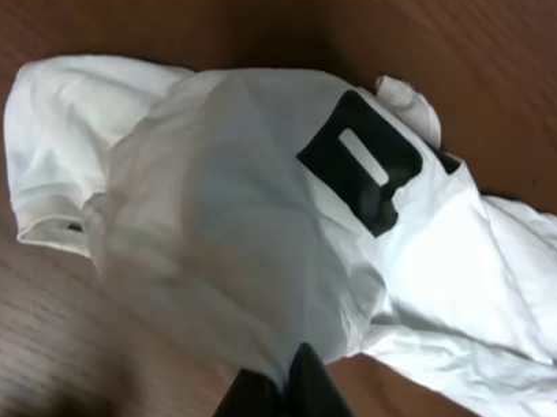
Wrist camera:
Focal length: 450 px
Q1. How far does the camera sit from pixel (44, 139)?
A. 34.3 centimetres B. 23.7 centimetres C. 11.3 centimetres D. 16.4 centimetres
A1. B

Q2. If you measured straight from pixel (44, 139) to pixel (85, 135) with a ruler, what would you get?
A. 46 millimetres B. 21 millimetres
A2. B

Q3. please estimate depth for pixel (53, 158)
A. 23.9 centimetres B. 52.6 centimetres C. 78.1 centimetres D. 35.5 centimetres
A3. A

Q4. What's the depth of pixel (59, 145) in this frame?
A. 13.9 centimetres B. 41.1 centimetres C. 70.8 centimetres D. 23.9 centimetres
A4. D

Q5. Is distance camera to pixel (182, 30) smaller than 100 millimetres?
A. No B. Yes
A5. A

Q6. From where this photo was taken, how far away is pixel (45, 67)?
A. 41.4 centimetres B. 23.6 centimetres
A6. B

